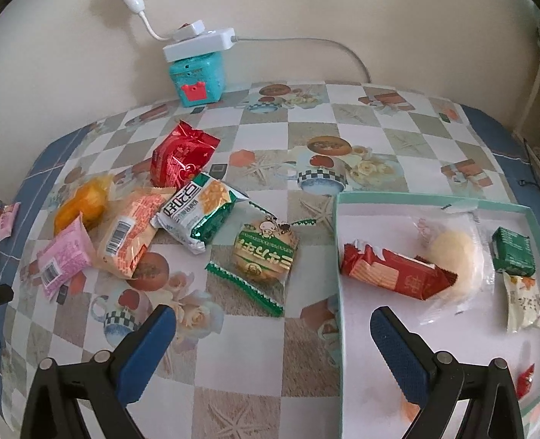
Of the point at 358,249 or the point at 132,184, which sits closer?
the point at 358,249

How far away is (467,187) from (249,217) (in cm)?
27.0

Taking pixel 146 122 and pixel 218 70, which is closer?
pixel 218 70

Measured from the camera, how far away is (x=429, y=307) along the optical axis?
150mm

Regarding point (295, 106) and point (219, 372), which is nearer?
point (219, 372)

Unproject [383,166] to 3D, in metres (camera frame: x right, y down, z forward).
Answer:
(0.129, -0.062, 0.240)

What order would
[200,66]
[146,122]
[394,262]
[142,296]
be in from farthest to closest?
1. [146,122]
2. [200,66]
3. [142,296]
4. [394,262]

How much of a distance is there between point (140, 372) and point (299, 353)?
0.12 metres

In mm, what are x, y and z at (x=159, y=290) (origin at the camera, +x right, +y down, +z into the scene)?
(-98, 61, 183)

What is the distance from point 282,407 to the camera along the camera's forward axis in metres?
0.12

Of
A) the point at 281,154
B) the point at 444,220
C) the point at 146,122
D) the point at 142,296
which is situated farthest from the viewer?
the point at 146,122

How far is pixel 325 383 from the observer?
133mm

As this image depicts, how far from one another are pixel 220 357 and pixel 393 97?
44.0 cm

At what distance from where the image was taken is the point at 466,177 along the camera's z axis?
0.737 ft

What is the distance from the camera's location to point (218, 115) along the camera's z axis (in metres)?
0.33

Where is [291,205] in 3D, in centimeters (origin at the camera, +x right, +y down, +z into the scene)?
(2.1, -1.3, 22.0)

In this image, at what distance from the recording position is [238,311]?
0.554ft

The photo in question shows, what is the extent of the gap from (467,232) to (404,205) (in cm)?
6.6

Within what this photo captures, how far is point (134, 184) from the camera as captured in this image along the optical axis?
0.26 m

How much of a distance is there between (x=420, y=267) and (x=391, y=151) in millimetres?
178

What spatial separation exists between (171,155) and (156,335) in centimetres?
18.2

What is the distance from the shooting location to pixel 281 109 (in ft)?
1.05

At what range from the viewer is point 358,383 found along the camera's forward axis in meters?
0.13
